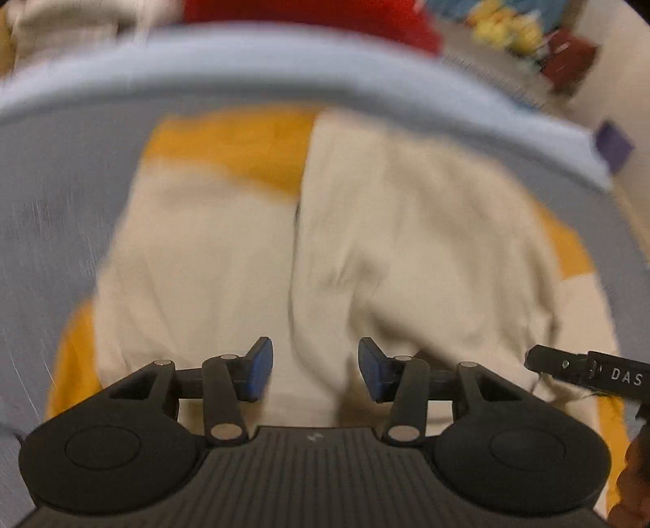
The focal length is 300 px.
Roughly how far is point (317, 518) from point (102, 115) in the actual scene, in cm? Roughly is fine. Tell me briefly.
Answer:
It comes to 49 centimeters.
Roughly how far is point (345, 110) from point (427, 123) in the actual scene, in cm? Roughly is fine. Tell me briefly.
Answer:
It comes to 15 centimeters.
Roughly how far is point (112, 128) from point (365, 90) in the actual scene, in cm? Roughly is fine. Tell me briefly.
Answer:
It comes to 39 centimeters.
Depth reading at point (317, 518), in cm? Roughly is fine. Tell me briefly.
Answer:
It's 4 centimeters away.
